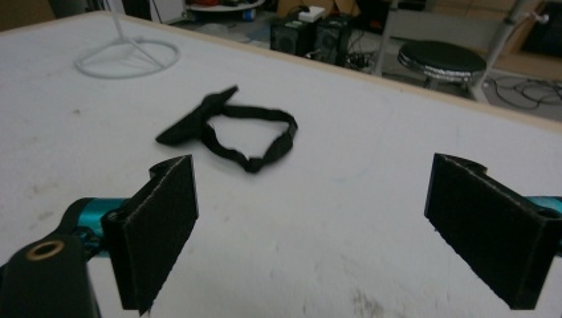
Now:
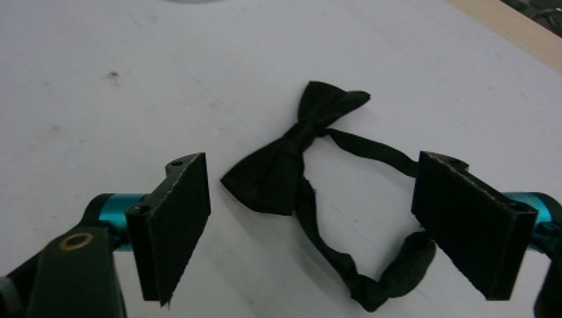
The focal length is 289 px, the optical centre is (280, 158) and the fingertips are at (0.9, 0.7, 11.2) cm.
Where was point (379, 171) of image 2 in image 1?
[256, 123]
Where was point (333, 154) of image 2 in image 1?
[226, 120]
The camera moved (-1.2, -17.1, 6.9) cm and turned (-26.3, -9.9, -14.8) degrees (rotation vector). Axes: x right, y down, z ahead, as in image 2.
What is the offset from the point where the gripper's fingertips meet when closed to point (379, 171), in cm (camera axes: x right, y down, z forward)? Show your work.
In image 1: (256, 123)
Lens distortion: small
Without the rotation = (256, 123) rotated by (26.3, 9.9, 14.8) degrees = (338, -29)
Shift in y = -29 − 171 = -200 px
Pixels from centre = -29 − 158 = -187 px
Depth = (focal length × move down − pixels from centre × move ahead) / shift = (289 × (-17.1) − (-187) × 6.9) / (-200) = (-4941.9 − (-1290.3)) / (-200) = -3651.6 / (-200) = 18.3 cm
Right of the camera = (x − centre x) × depth / focal length = (379 − 280) × 18.3 / 289 = 6.3 cm
Down from the camera = (y − centre y) × depth / focal length = (171 − 158) × 18.3 / 289 = 0.8 cm
From the fingertips = (right, down, depth) − fingertips = (6.3, 0.8, 18.3) − (0.9, 0.7, 11.2) = (5.4, 0.1, 7.1) cm
Would the fingertips close on that exact spot? no
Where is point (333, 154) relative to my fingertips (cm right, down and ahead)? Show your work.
In image 1: (226, 120)
Lens distortion: small
Without the rotation = (226, 120) rotated by (26.3, 9.9, 14.8) degrees = (304, -41)
Shift in y = -41 − 154 = -195 px
Pixels from centre = -41 − 158 = -199 px
Depth = (focal length × move down − pixels from centre × move ahead) / shift = (289 × (-17.1) − (-199) × 6.9) / (-195) = (-4941.9 − (-1373.1)) / (-195) = -3568.8 / (-195) = 18.3 cm
Right of the camera = (x − centre x) × depth / focal length = (333 − 280) × 18.3 / 289 = 3.4 cm
Down from the camera = (y − centre y) × depth / focal length = (154 − 158) × 18.3 / 289 = -0.3 cm
From the fingertips = (right, down, depth) − fingertips = (3.4, -0.3, 18.3) − (0.9, 0.7, 11.2) = (2.5, -1.0, 7.1) cm
Would the fingertips close on that exact spot? no
